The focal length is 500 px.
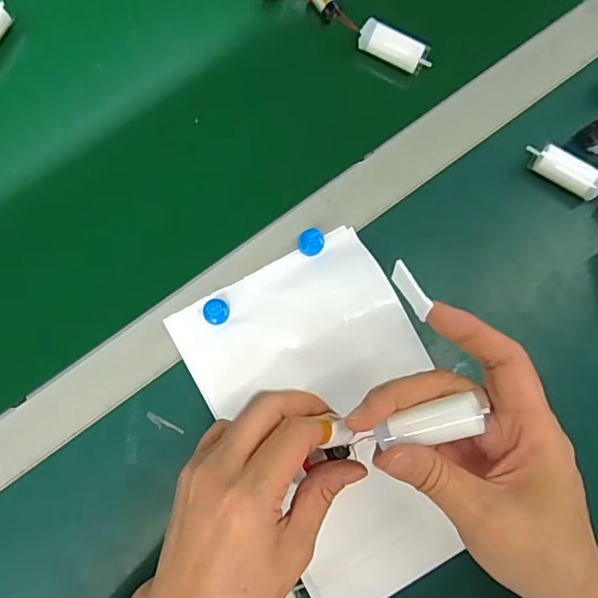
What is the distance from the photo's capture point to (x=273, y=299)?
0.368 meters

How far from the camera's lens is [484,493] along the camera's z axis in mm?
227

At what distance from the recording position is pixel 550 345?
377 mm

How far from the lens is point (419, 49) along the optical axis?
40.1cm

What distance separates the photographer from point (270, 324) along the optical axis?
0.365 metres

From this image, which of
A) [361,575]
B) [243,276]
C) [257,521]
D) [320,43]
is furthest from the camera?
[320,43]

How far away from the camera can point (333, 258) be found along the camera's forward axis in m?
0.371

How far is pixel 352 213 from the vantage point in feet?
1.264

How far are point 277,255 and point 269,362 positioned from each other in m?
0.079

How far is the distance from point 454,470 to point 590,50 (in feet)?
1.204

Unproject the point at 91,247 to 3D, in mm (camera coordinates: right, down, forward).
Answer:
(-190, -46, 453)

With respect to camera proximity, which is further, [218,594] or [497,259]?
[497,259]

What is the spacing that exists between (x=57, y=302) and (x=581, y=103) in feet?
1.524

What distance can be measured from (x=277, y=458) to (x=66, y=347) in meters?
0.320

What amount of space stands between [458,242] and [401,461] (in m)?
0.211

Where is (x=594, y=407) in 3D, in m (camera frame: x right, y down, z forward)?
(0.217, 0.081, 0.373)

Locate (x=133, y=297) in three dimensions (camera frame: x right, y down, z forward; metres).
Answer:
(-0.163, -0.001, 0.486)

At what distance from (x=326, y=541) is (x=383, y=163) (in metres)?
0.279

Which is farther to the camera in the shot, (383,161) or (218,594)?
(383,161)

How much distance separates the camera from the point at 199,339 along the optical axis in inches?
14.00

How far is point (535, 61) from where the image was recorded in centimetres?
41.5

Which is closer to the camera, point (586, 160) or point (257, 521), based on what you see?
point (257, 521)

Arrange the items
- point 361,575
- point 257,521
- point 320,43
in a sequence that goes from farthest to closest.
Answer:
1. point 320,43
2. point 361,575
3. point 257,521
